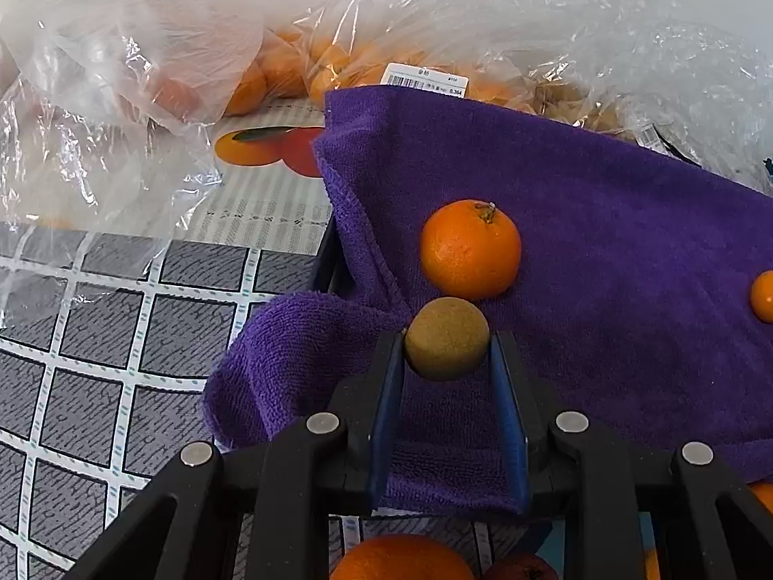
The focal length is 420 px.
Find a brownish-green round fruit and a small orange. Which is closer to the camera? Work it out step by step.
Brownish-green round fruit: pixel (449, 330), depth: about 11.1 cm
Small orange: pixel (771, 291), depth: about 19.6 cm
Compare the depths: 11.1 < 19.6
Closer to the camera: brownish-green round fruit
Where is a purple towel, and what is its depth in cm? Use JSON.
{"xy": [628, 306], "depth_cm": 19.1}
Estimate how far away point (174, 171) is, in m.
0.162
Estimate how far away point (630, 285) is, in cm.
20.2
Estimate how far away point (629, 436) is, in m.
0.140
